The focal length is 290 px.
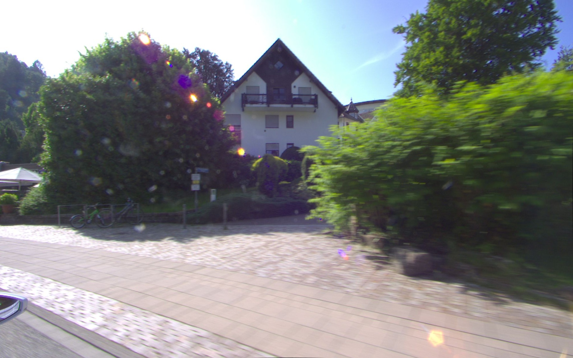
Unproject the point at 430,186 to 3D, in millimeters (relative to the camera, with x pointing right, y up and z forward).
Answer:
(2983, -29, 6074)

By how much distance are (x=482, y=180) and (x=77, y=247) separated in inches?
363

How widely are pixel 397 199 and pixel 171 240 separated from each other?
601cm

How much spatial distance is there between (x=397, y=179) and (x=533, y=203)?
83.9 inches

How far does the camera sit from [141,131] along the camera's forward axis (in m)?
14.8

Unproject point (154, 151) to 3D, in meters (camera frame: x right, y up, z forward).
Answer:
(-6.87, 1.63, 15.24)

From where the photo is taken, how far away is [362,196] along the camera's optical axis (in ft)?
20.1

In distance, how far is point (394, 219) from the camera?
6.94 m

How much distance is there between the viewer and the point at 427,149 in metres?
5.67

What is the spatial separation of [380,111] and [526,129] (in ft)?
9.94

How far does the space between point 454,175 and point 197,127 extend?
1441 centimetres

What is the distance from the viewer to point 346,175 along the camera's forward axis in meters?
5.48

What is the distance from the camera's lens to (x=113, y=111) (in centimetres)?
1372

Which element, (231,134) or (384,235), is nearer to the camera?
(384,235)

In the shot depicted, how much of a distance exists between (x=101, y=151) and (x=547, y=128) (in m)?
16.1

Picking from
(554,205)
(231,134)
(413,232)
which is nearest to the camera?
(554,205)

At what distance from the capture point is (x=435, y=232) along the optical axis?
6.24 meters

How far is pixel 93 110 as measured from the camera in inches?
547

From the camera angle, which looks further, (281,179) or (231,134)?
(231,134)

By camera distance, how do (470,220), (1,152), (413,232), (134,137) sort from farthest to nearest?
(1,152), (134,137), (413,232), (470,220)

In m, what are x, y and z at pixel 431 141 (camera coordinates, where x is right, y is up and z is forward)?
(2.50, 0.71, 5.07)

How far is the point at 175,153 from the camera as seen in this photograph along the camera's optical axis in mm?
15770
